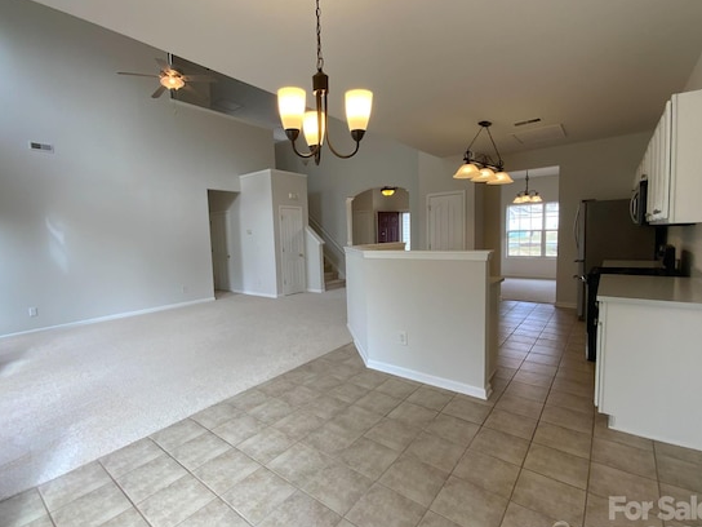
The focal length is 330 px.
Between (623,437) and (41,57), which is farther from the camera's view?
(41,57)

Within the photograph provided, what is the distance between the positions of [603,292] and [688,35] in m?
1.93

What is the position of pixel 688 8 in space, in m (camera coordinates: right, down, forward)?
(2.07, -1.58, 2.20)

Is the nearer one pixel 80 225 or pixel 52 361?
pixel 52 361

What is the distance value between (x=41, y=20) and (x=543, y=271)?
445 inches

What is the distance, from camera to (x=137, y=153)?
18.4 ft

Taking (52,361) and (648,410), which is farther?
(52,361)

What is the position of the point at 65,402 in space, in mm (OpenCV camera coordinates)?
(-2460, 1189, 2674)

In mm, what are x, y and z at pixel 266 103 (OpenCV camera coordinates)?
(-2200, -4078, 8308)

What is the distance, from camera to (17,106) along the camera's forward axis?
439 centimetres

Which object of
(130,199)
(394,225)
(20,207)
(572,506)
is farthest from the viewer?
(394,225)

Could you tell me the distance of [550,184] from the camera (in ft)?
28.9

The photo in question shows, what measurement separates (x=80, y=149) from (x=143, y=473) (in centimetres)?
537

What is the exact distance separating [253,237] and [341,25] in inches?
222

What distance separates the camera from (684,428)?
213 cm

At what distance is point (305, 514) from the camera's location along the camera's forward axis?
1.59 m

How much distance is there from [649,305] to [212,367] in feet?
11.7

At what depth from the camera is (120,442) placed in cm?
213

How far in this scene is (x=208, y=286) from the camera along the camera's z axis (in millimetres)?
6790

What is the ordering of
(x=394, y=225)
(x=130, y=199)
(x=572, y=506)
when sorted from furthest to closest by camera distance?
(x=394, y=225) → (x=130, y=199) → (x=572, y=506)

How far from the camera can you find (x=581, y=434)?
2.26m

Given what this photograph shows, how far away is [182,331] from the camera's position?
4.65 metres

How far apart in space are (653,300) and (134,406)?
12.3 feet
